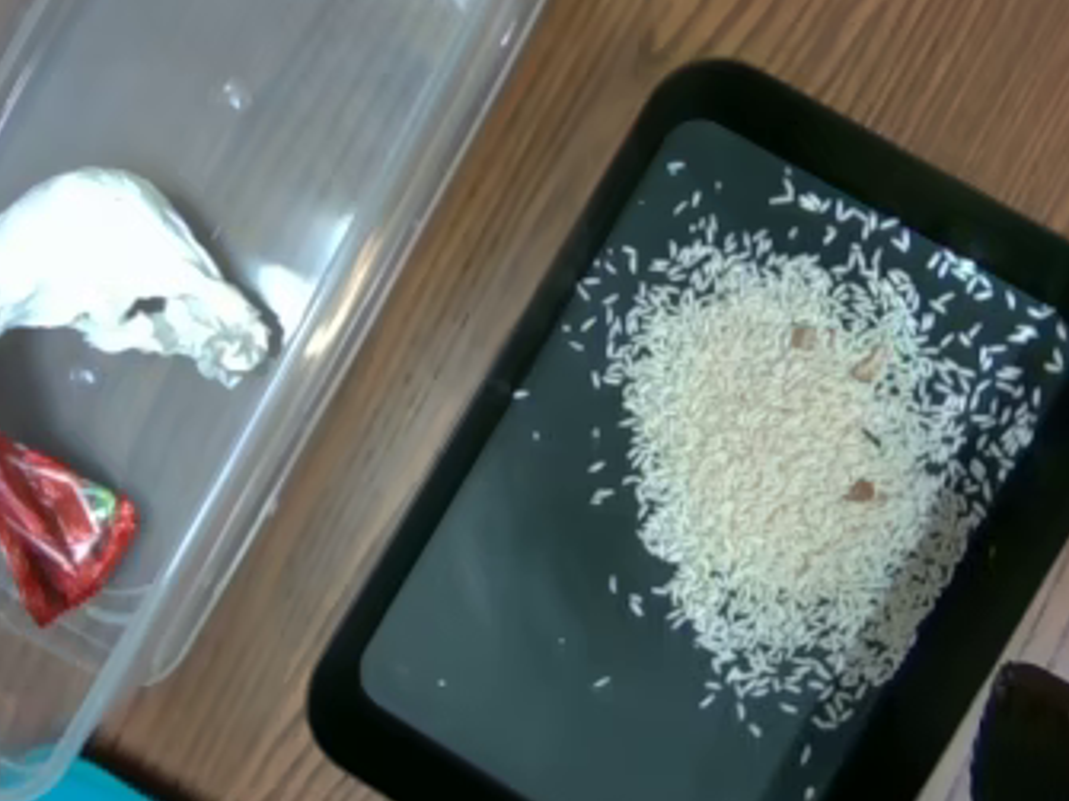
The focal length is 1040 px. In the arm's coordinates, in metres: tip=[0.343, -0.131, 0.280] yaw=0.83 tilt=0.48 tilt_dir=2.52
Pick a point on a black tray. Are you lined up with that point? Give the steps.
Black tray: at (502, 697)
Spot straight below the gripper: (528, 470)
Error right in the picture ≈ -0.009 m
Error up in the picture ≈ -0.084 m
Picture right, in the arm's axes = (cos(yaw), sin(yaw)) = (cos(0.83), sin(0.83)) = (0.675, 0.738)
Picture up, in the arm's axes = (-sin(yaw), cos(yaw)) = (-0.738, 0.675)
Move = error right × picture right + error up × picture up = -0.009 × (0.675, 0.738) + (-0.084) × (-0.738, 0.675) = (0.056, -0.063) m
Goal = tip + move = (0.343, -0.131) + (0.056, -0.063) = (0.399, -0.194) m
Distance to move = √(0.056² + (-0.063)²) = 0.084 m
Lined up (within 0.02 m)? 0.084 ≥ 0.02, so no
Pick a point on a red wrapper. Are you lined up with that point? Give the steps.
Red wrapper: at (62, 518)
Spot straight below the gripper: (528, 470)
Error right in the picture ≈ -0.167 m
Error up in the picture ≈ -0.019 m
Picture right, in the arm's axes = (cos(yaw), sin(yaw)) = (cos(0.83), sin(0.83)) = (0.675, 0.738)
Picture up, in the arm's axes = (-sin(yaw), cos(yaw)) = (-0.738, 0.675)
Move = error right × picture right + error up × picture up = -0.167 × (0.675, 0.738) + (-0.019) × (-0.738, 0.675) = (-0.099, -0.136) m
Goal = tip + move = (0.343, -0.131) + (-0.099, -0.136) = (0.244, -0.267) m
Distance to move = √((-0.099)² + (-0.136)²) = 0.168 m
Lined up (within 0.02 m)? 0.168 ≥ 0.02, so no
